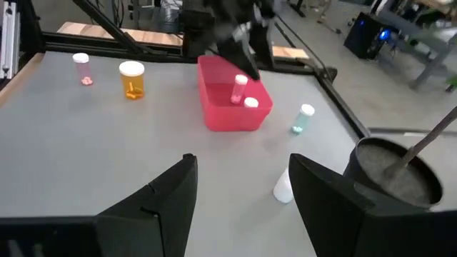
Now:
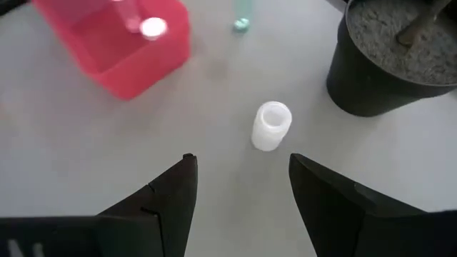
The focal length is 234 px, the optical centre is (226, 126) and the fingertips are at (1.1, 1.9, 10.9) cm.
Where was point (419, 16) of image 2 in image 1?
[397, 161]
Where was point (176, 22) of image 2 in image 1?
[263, 106]
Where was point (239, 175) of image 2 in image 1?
[256, 206]
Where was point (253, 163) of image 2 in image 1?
[269, 204]
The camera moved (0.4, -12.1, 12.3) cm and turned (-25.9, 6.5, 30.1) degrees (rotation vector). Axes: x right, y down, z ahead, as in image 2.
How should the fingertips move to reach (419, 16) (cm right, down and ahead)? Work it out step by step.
Same point in image 1: (397, 161)
Lens distortion: small
Without the rotation = (397, 161) rotated by (25.9, -6.5, -30.1) degrees = (344, -32)
Disparity in x = 344 - 419 = -75 px
Pixels from centre = 344 - 226 = 118 px
Depth = (focal length * move right - pixels from centre * move ahead) / disparity = (234 * 0.4 - 118 * 12.3) / (-75) = (93.6 - 1451.4) / (-75) = -1357.8 / (-75) = 18.1 cm
Right of the camera: about 15.2 cm
Down from the camera: about -8.6 cm
Offset = (right, down, depth) - fingertips = (15.2, -8.6, 18.1) - (1.1, 1.9, 10.9) = (14.1, -10.5, 7.2) cm
Between the fingers? no
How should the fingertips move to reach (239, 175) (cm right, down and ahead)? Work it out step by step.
Same point in image 1: (256, 206)
Lens distortion: small
Without the rotation = (256, 206) rotated by (25.9, -6.5, -30.1) degrees = (237, 84)
Disparity in y = 84 - 175 = -91 px
Pixels from centre = 84 - 126 = -42 px
Depth = (focal length * move down - pixels from centre * move ahead) / disparity = (234 * (-12.1) - (-42) * 12.3) / (-91) = (-2831.4 - (-516.6)) / (-91) = -2314.8 / (-91) = 25.4 cm
Right of the camera = (x - centre x) * depth / focal length = (239 - 226) * 25.4 / 234 = 1.4 cm
Down from the camera = (y - centre y) * depth / focal length = (175 - 126) * 25.4 / 234 = 5.3 cm
Offset = (right, down, depth) - fingertips = (1.4, 5.3, 25.4) - (1.1, 1.9, 10.9) = (0.3, 3.4, 14.5) cm
Between the fingers? no
